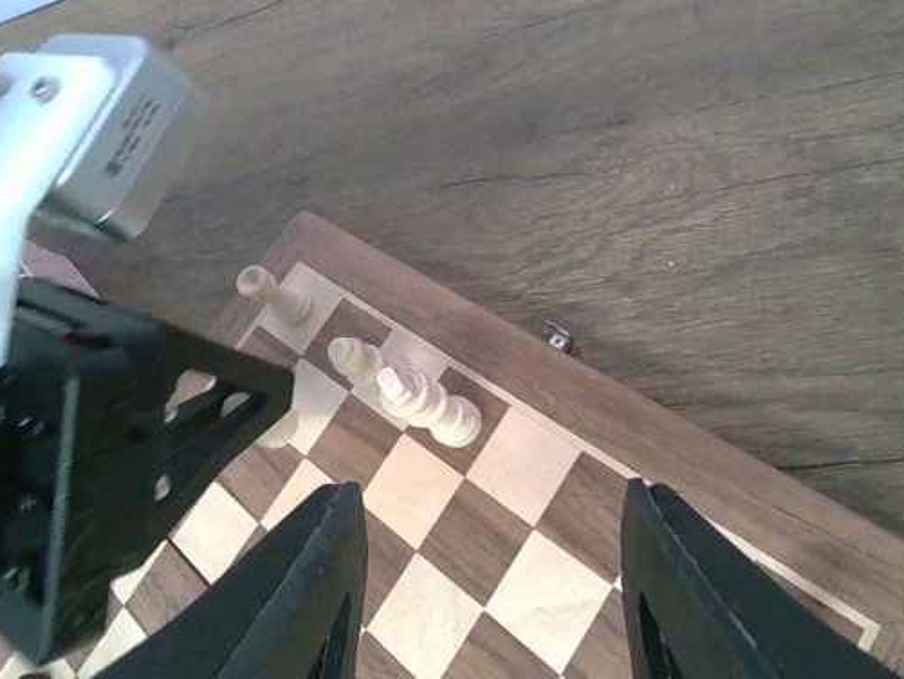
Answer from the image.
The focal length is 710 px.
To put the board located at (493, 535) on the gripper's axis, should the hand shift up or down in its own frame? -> Move the gripper down.
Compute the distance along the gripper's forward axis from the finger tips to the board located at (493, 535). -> 10.4 centimetres ahead.
